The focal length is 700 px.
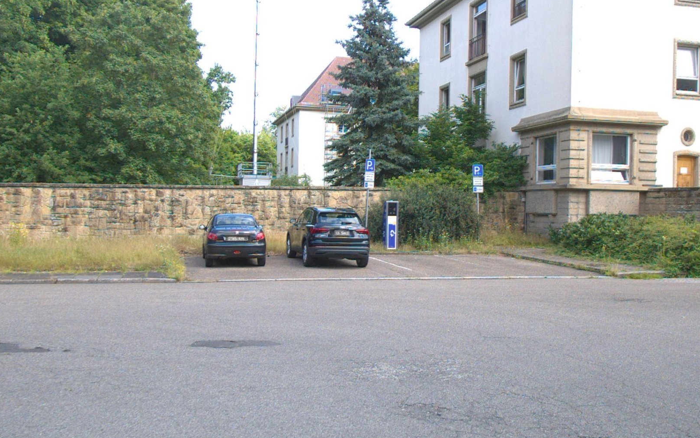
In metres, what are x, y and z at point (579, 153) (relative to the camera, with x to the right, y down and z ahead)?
(8.70, -2.38, 26.33)

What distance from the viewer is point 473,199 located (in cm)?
2878

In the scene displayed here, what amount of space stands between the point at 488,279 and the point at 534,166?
13.7m

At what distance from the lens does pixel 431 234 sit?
82.5 feet

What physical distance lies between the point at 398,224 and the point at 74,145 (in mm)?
17753

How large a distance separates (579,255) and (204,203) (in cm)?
1342

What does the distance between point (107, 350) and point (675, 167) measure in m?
25.6

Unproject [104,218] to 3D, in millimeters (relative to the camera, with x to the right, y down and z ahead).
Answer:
(-8779, -35, 25128)

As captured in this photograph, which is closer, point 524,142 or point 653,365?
point 653,365

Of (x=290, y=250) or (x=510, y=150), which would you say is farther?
(x=510, y=150)

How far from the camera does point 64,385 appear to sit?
5.70 meters

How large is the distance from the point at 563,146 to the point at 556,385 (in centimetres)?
2197

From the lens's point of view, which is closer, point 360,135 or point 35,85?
point 360,135

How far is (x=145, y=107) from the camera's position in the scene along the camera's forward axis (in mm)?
35580

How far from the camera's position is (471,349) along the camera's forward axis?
24.5ft

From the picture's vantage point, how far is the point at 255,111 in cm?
5441

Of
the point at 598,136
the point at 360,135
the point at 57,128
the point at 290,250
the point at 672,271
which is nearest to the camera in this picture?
the point at 672,271

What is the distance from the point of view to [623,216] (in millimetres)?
23333

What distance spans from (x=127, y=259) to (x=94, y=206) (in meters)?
8.43

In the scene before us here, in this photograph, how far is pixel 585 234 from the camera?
22.9 metres

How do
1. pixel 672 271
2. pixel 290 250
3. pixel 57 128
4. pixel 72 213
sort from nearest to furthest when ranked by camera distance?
pixel 672 271 < pixel 290 250 < pixel 72 213 < pixel 57 128

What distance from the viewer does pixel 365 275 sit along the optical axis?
17.1 m

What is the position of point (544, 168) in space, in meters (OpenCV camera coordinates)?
(8.11, -2.00, 29.11)
